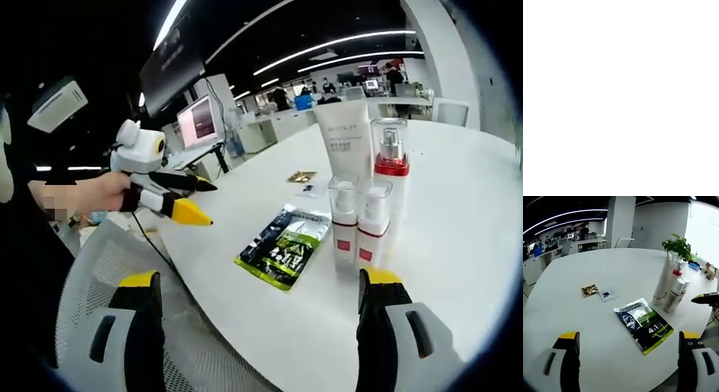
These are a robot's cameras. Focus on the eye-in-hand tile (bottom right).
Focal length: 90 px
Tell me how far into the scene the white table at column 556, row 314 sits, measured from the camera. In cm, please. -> 22.9
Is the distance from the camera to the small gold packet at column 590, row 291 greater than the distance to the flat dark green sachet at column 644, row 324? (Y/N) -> Y
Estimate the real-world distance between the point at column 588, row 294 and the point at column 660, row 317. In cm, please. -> 27.0
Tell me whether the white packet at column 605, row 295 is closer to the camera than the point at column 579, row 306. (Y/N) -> N
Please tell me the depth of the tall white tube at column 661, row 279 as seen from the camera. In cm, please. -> 22.5
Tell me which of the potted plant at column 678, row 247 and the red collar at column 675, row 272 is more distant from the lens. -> potted plant
